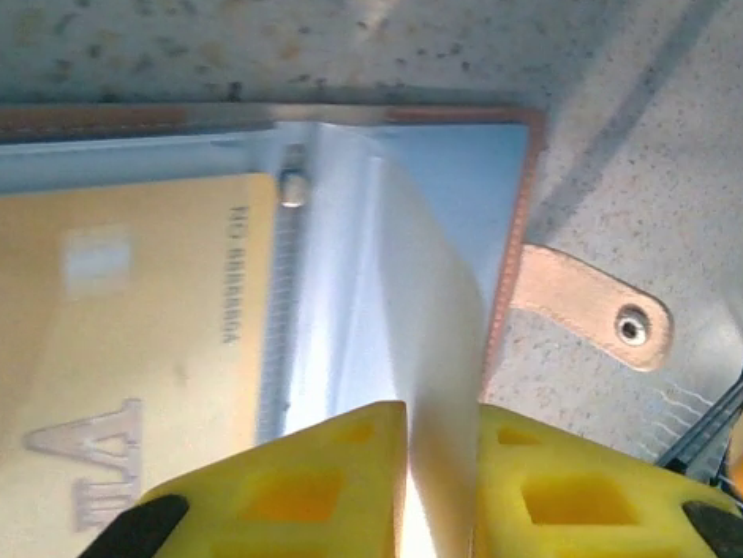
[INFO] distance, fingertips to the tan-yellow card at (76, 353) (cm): 5.3
